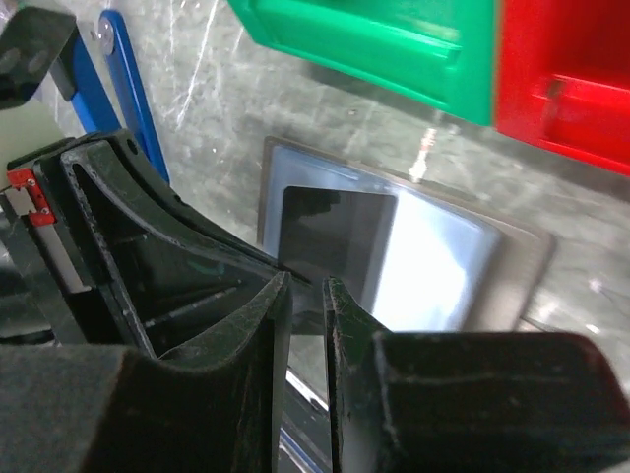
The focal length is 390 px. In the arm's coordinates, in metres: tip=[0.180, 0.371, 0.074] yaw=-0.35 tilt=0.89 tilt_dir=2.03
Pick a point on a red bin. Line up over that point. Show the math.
Red bin: at (563, 101)
Spot straight below the gripper: (400, 239)
Gap right in the image ≈ 0.070 m
Gap up in the image ≈ 0.065 m
Image right, in the arm's axes = (cos(yaw), sin(yaw)) = (cos(-0.35), sin(-0.35)) = (0.939, -0.343)
Image up, in the arm's axes = (-sin(yaw), cos(yaw)) = (0.343, 0.939)
Move = gap right × image right + gap up × image up = 0.070 × (0.939, -0.343) + 0.065 × (0.343, 0.939) = (0.088, 0.037) m
Target = tip + move = (0.180, 0.371) + (0.088, 0.037) = (0.268, 0.408) m
Distance to move = √(0.088² + 0.037²) = 0.095 m
Lined up already (within 0.02 m)? 0.095 ≥ 0.02, so no
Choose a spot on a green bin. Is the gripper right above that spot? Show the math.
Green bin: at (427, 49)
Spot straight below the gripper: (400, 239)
Gap right in the image ≈ 0.031 m
Gap up in the image ≈ 0.079 m
Image right, in the arm's axes = (cos(yaw), sin(yaw)) = (cos(-0.35), sin(-0.35)) = (0.939, -0.343)
Image up, in the arm's axes = (-sin(yaw), cos(yaw)) = (0.343, 0.939)
Move = gap right × image right + gap up × image up = 0.031 × (0.939, -0.343) + 0.079 × (0.343, 0.939) = (0.056, 0.064) m
Target = tip + move = (0.180, 0.371) + (0.056, 0.064) = (0.236, 0.435) m
Distance to move = √(0.056² + 0.064²) = 0.085 m
Lined up (within 0.02 m)? 0.085 ≥ 0.02, so no
